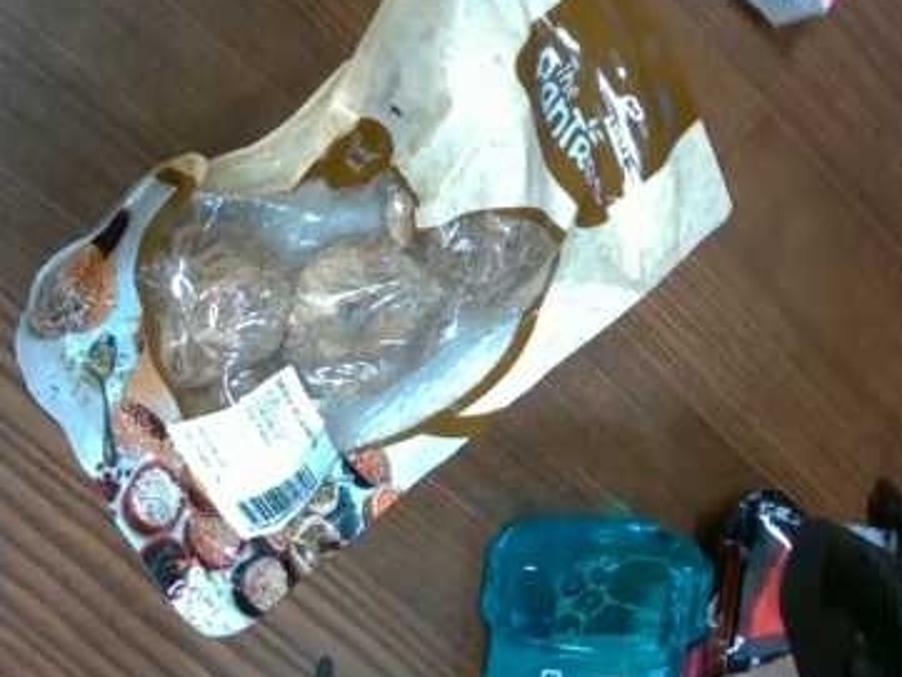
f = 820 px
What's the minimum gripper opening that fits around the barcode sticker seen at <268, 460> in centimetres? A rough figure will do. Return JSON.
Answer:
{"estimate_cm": 4}
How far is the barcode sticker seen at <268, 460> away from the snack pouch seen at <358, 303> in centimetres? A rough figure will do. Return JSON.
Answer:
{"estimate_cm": 5}
